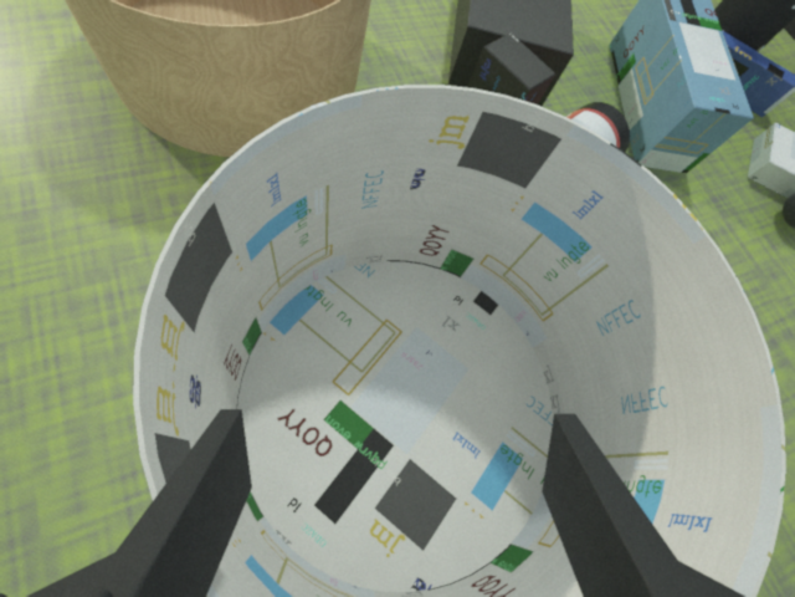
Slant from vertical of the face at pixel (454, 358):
90 degrees
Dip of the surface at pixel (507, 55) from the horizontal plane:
0 degrees
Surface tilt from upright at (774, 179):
0 degrees
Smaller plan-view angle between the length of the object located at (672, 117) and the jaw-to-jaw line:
89 degrees
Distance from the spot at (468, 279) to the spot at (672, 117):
22.7 cm
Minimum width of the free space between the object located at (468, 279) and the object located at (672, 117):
20.7 cm
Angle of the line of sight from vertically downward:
25 degrees
